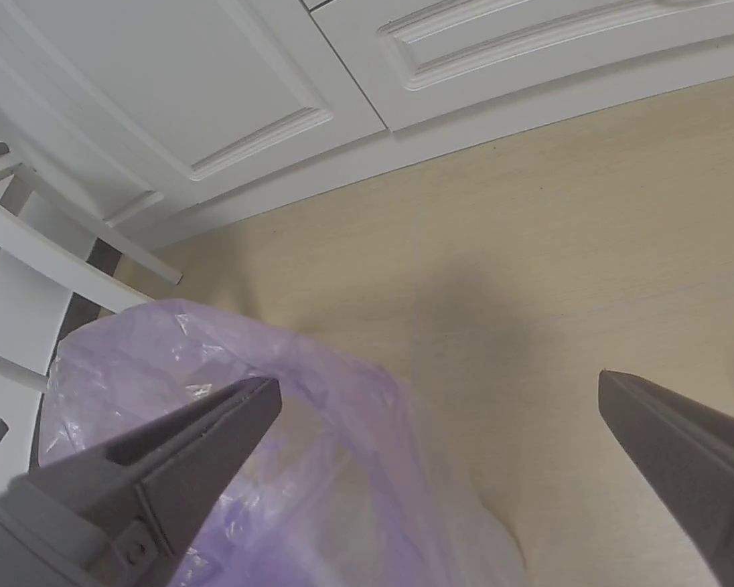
Q: The spot at pixel (595, 92) or the spot at pixel (187, 5), farther from camera? Return JSON.
A: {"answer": "spot at pixel (595, 92)"}
Q: Can you tell how far the spot at pixel (499, 322) is from the camera (cm)? Round it. Return JSON.
A: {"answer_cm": 34}
Q: Please verify whether the lens is less than 10 centimetres from the spot at pixel (632, 183). Return JSON.
A: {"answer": false}
Q: Pick the farther one: the spot at pixel (402, 99) or the spot at pixel (159, 271). Return JSON.
A: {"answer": "spot at pixel (159, 271)"}
Q: Depth estimate for the spot at pixel (335, 75), please. Give it in cm. Round it. Return JSON.
A: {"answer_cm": 35}
Q: Work out how far the spot at pixel (159, 271) is from the spot at pixel (632, 183). Give it in cm. Round it. Return JSON.
A: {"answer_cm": 83}
Q: Calculate the distance from the spot at pixel (402, 99) to the spot at pixel (335, 75). Give it in cm. Round it. Return JSON.
A: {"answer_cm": 8}
